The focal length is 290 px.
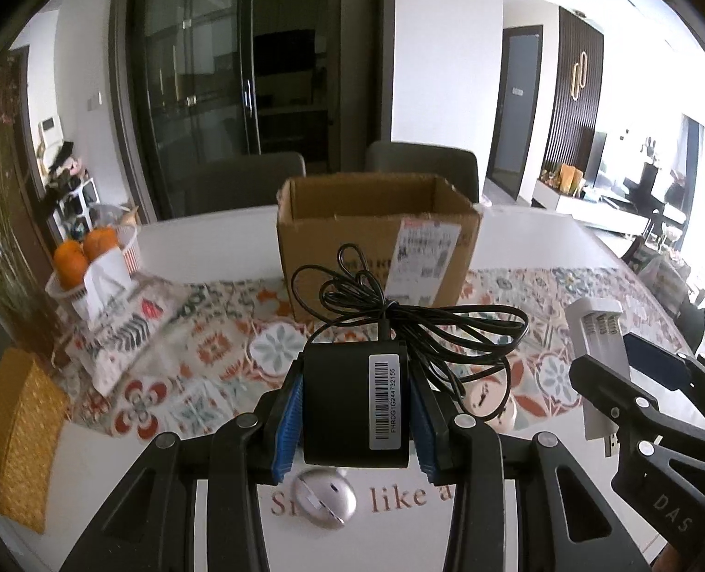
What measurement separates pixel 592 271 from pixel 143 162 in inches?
84.63

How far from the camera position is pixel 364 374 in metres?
0.105

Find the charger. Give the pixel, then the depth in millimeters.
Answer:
(595, 348), 104 millimeters

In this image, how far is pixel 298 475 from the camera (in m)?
0.227

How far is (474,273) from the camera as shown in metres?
0.468

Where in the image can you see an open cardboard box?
(377, 241)

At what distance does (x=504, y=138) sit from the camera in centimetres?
294.6

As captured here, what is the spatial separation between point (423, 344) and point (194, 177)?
814 millimetres

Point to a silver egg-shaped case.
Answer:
(324, 498)

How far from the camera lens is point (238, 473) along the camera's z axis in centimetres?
5.5

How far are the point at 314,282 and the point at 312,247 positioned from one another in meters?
0.051

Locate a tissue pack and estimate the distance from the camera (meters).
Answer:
(123,325), 0.298 meters

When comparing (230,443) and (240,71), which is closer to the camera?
(230,443)

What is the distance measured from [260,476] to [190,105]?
1.770 m

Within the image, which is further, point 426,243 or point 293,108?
point 293,108

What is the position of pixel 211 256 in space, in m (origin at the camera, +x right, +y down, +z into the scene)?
(-0.281, -0.061, 0.516)

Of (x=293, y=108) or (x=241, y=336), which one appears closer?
(x=241, y=336)

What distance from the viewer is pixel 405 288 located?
357 mm

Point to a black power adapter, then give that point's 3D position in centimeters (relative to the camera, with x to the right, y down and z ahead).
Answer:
(356, 405), at (0.2, 4.5, 10.1)

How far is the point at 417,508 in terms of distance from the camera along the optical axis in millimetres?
200

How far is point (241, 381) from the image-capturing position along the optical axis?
309mm

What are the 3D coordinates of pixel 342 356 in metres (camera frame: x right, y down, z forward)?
(-0.004, 0.028, 0.109)
